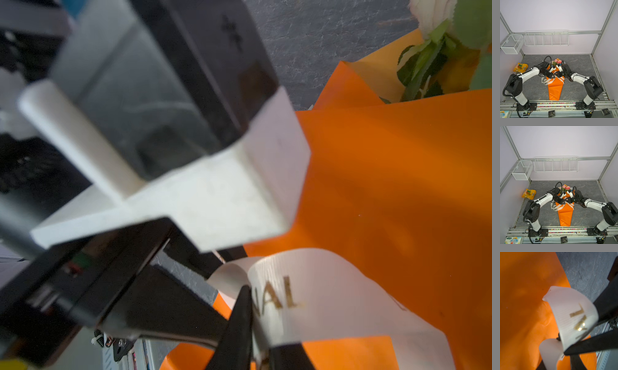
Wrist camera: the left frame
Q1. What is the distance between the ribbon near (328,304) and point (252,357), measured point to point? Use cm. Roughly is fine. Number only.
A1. 3

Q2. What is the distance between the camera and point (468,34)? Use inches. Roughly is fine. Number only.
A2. 5

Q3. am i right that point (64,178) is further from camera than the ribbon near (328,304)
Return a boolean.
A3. true

